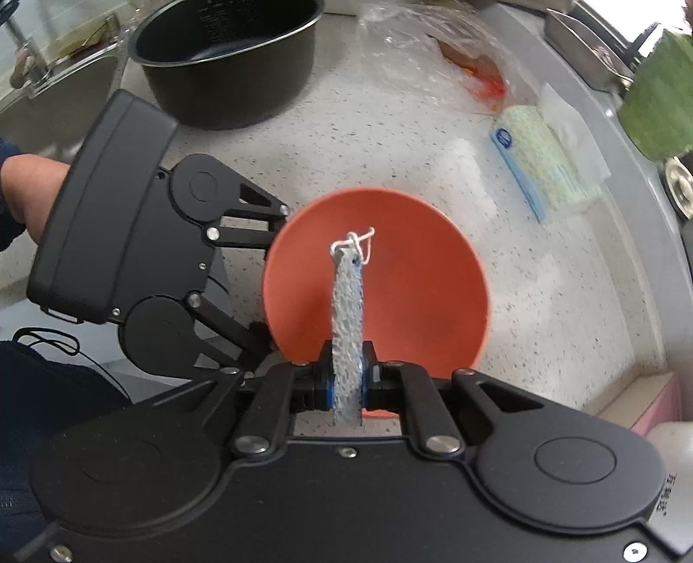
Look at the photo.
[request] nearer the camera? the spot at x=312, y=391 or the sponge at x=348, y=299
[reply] the spot at x=312, y=391
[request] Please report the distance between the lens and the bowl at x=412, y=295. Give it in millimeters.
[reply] 236 mm
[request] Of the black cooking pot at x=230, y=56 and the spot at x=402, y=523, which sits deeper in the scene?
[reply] the black cooking pot at x=230, y=56
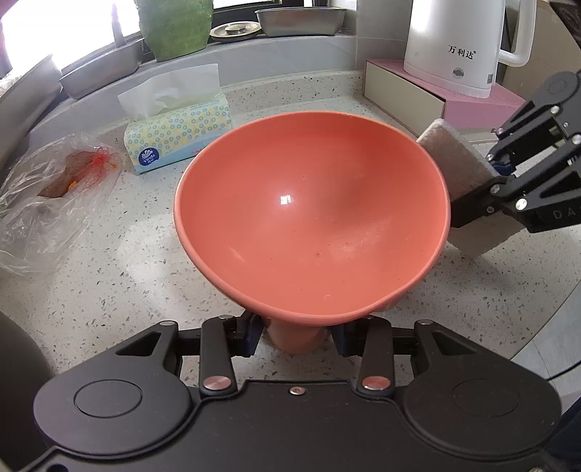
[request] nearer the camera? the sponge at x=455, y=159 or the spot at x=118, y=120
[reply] the sponge at x=455, y=159
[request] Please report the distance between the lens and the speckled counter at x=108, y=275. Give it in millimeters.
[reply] 198 mm
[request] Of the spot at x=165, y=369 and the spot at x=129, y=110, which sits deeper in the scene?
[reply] the spot at x=129, y=110
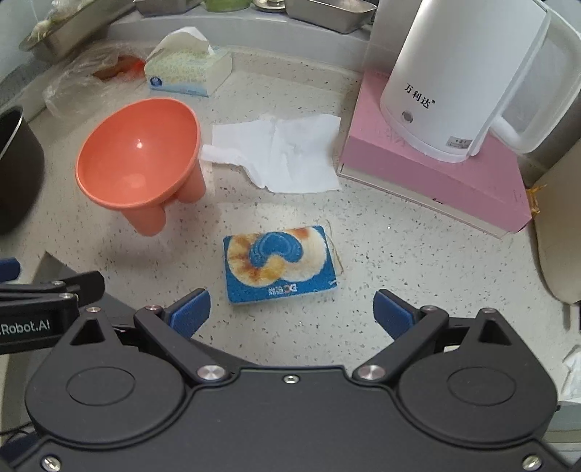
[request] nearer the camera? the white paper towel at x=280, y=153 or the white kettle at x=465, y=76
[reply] the white kettle
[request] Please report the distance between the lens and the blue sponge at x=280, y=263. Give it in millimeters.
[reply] 270 mm
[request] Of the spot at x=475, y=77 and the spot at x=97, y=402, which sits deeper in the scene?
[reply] the spot at x=475, y=77
